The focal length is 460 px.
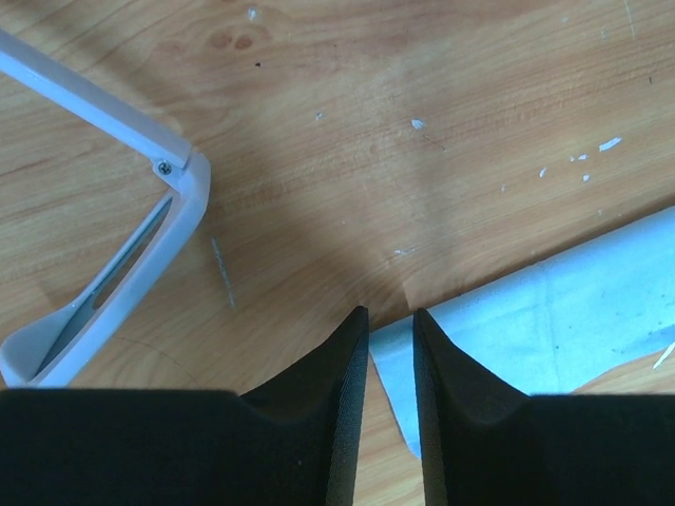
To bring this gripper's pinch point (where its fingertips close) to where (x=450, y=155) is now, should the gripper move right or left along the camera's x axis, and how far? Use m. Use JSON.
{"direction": "right", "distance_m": 0.018}

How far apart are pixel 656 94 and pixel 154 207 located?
0.160m

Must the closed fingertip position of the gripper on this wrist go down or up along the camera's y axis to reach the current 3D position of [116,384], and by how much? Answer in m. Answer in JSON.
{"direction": "down", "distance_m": 0.020}

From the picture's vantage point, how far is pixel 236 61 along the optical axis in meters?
0.116

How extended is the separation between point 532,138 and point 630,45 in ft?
0.137

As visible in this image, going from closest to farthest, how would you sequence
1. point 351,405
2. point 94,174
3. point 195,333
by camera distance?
point 351,405 → point 94,174 → point 195,333

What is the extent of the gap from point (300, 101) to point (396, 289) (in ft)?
0.217

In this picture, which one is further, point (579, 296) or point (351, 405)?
point (579, 296)

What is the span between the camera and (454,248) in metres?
0.149

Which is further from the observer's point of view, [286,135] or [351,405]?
[286,135]

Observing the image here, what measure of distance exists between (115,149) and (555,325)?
0.511 ft

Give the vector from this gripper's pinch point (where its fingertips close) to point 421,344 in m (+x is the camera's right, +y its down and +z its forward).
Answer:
(0.004, 0.002, -0.038)

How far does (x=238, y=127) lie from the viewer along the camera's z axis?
122 millimetres

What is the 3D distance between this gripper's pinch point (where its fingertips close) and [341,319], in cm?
1.5

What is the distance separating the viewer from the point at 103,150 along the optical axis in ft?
0.390

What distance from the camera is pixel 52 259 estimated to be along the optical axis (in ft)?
0.417

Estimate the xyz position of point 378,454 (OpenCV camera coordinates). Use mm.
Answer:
(16, 80, 178)

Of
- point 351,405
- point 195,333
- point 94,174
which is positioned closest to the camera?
point 351,405

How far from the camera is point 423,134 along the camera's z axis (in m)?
0.132

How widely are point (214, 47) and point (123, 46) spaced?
0.020 meters

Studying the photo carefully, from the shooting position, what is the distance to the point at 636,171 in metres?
0.151

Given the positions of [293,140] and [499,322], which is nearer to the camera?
[293,140]

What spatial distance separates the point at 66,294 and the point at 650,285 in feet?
0.665

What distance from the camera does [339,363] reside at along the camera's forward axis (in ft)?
0.311

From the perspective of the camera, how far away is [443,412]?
64 millimetres

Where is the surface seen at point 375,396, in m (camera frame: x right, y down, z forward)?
(0.015, 0.053, 0.167)

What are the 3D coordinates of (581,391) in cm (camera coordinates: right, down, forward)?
(10.7, 6.1, 18.8)
